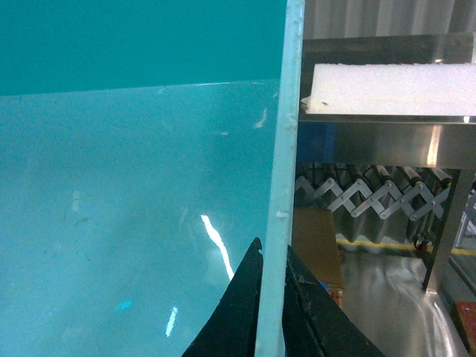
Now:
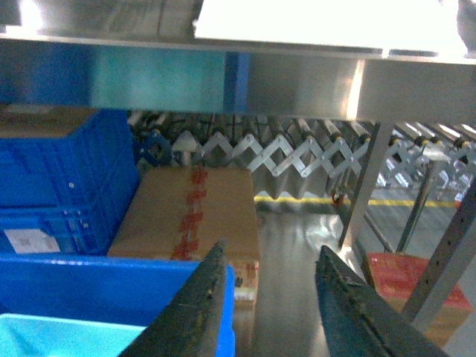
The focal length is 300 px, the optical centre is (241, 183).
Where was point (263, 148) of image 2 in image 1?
[343, 190]
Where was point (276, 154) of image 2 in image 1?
[355, 196]
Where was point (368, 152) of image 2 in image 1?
[450, 196]
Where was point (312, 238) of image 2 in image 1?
[392, 278]
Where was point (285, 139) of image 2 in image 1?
[365, 183]
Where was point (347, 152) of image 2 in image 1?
[428, 196]
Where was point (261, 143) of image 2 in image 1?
[341, 186]
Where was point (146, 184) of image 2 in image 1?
hidden
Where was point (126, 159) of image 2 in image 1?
hidden
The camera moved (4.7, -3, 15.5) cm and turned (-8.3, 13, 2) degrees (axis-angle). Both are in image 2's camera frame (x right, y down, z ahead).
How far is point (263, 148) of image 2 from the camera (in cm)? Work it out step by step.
Same point in image 1: (343, 190)
Lens distortion: small
Without the rotation = (343, 190) rotated by (8.3, -13, -2) degrees = (271, 145)
Parallax in x = 271 − 263 = 8 px, too small to triangulate
Estimated depth ≈ 112.3 cm
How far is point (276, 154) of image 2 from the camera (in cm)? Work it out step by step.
Same point in image 1: (355, 196)
Lens distortion: small
Without the rotation = (355, 196) rotated by (8.3, -13, -2) degrees = (282, 150)
Parallax in x = 282 − 276 = 6 px, too small to triangulate
Estimated depth ≈ 114.2 cm
